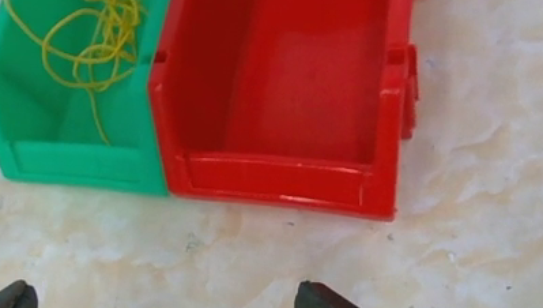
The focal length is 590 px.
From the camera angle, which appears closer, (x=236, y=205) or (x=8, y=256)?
(x=236, y=205)

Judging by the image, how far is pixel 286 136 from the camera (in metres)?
0.35

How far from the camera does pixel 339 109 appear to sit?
1.138 ft

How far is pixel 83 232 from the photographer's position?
365mm

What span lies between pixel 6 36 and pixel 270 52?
0.529ft

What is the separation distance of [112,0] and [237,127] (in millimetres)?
118

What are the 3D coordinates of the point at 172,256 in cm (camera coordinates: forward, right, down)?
(34.1, -5.9, 6.1)

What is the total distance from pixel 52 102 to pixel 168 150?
126mm

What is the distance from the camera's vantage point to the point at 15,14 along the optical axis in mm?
345

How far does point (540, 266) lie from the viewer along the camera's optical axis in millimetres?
288

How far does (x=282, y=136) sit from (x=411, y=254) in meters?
0.10

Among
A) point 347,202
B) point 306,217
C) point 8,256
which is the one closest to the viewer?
point 347,202

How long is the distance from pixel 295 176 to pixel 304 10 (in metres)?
0.13

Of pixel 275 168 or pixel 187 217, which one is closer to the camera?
pixel 275 168

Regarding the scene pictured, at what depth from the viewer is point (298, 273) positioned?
1.040 feet

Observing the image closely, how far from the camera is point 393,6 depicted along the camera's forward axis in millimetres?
272

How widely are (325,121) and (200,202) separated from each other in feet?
0.28

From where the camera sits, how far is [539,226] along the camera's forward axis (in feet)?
0.97

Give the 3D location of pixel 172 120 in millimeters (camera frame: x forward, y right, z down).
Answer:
(300, -51, -17)

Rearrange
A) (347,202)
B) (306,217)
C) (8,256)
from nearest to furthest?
1. (347,202)
2. (306,217)
3. (8,256)

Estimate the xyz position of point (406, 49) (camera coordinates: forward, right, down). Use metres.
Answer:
(0.263, 0.055, -0.043)

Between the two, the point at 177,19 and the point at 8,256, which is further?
the point at 8,256

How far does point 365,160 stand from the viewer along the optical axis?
331 mm
